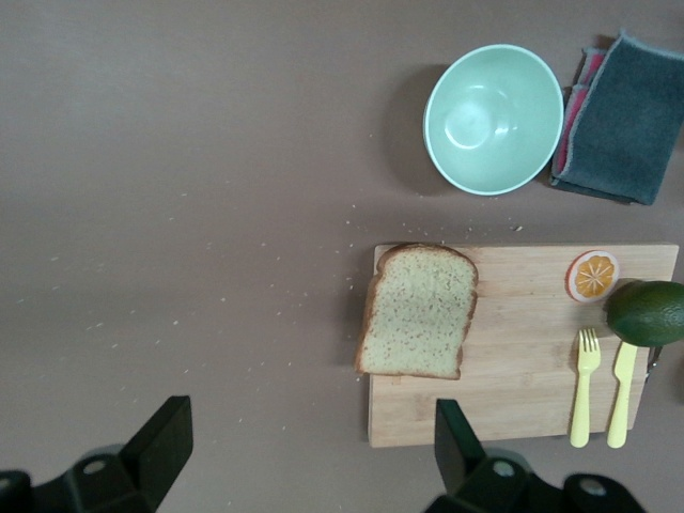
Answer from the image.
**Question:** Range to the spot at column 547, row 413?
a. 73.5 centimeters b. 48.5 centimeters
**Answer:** b. 48.5 centimeters

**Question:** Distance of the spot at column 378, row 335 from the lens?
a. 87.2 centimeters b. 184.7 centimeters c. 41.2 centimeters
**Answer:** c. 41.2 centimeters

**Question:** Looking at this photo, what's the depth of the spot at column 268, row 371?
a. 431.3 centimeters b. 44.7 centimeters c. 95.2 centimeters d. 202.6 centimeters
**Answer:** b. 44.7 centimeters

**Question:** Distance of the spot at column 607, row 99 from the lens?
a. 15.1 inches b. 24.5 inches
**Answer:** a. 15.1 inches

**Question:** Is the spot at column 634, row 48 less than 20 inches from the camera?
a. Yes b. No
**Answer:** a. Yes

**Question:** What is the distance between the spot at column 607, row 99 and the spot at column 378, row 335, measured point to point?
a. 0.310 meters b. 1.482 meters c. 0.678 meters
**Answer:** a. 0.310 meters

